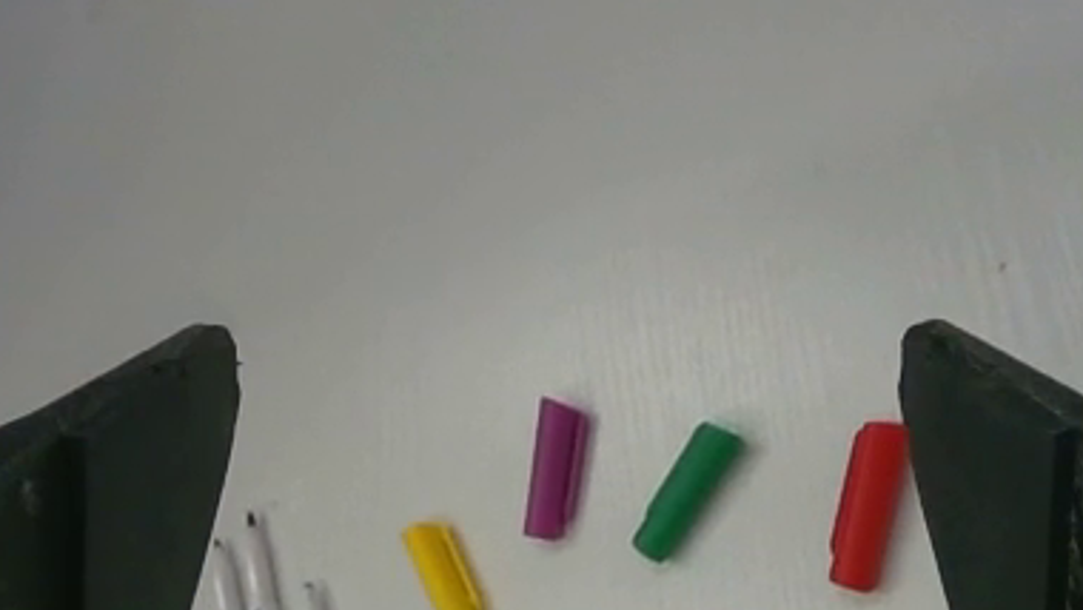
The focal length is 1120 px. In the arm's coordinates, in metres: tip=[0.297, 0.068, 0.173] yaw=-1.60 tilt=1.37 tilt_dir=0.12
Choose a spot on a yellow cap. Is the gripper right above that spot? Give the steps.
Yellow cap: pixel (431, 543)
Going straight down, the gripper lands at: (979, 513)
Offset right in the picture ≈ -0.168 m
Offset up in the picture ≈ 0.008 m (as if seen from straight overhead; perspective puts the point's pixel below the landing spot)
Picture right, in the arm's axes = (cos(yaw), sin(yaw)) = (cos(-1.60), sin(-1.60)) = (-0.029, -1.000)
Picture up, in the arm's axes = (-sin(yaw), cos(yaw)) = (1.000, -0.029)
Move = offset right * picture right + offset up * picture up = -0.168 * (-0.029, -1.000) + 0.008 * (1.000, -0.029) = (0.013, 0.168) m
Goal = tip + move = (0.297, 0.068) + (0.013, 0.168) = (0.310, 0.236) m
Length of the move = sqrt(0.013^2 + 0.168^2) = 0.169 m
Lined up (within 0.02 m)? 0.169 >= 0.02, so no
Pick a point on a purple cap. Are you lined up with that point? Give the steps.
Purple cap: pixel (560, 426)
Going straight down, the gripper lands at: (979, 513)
Offset right in the picture ≈ -0.117 m
Offset up in the picture ≈ 0.038 m
Picture right, in the arm's axes = (cos(yaw), sin(yaw)) = (cos(-1.60), sin(-1.60)) = (-0.029, -1.000)
Picture up, in the arm's axes = (-sin(yaw), cos(yaw)) = (1.000, -0.029)
Move = offset right * picture right + offset up * picture up = -0.117 * (-0.029, -1.000) + 0.038 * (1.000, -0.029) = (0.041, 0.116) m
Goal = tip + move = (0.297, 0.068) + (0.041, 0.116) = (0.338, 0.184) m
Length of the move = sqrt(0.041^2 + 0.116^2) = 0.123 m
Lined up (within 0.02 m)? 0.123 >= 0.02, so no
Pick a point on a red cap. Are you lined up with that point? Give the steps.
Red cap: pixel (882, 443)
Going straight down, the gripper lands at: (979, 513)
Offset right in the picture ≈ -0.019 m
Offset up in the picture ≈ 0.017 m
Picture right, in the arm's axes = (cos(yaw), sin(yaw)) = (cos(-1.60), sin(-1.60)) = (-0.029, -1.000)
Picture up, in the arm's axes = (-sin(yaw), cos(yaw)) = (1.000, -0.029)
Move = offset right * picture right + offset up * picture up = -0.019 * (-0.029, -1.000) + 0.017 * (1.000, -0.029) = (0.018, 0.019) m
Goal = tip + move = (0.297, 0.068) + (0.018, 0.019) = (0.315, 0.087) m
Length of the move = sqrt(0.018^2 + 0.019^2) = 0.026 m
Lined up (within 0.02 m)? 0.026 >= 0.02, so no
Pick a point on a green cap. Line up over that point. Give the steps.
Green cap: pixel (711, 454)
Going straight down, the gripper lands at: (979, 513)
Offset right in the picture ≈ -0.067 m
Offset up in the picture ≈ 0.022 m
Picture right, in the arm's axes = (cos(yaw), sin(yaw)) = (cos(-1.60), sin(-1.60)) = (-0.029, -1.000)
Picture up, in the arm's axes = (-sin(yaw), cos(yaw)) = (1.000, -0.029)
Move = offset right * picture right + offset up * picture up = -0.067 * (-0.029, -1.000) + 0.022 * (1.000, -0.029) = (0.024, 0.066) m
Goal = tip + move = (0.297, 0.068) + (0.024, 0.066) = (0.321, 0.134) m
Length of the move = sqrt(0.024^2 + 0.066^2) = 0.070 m
Already lined up (within 0.02 m)? 0.070 >= 0.02, so no
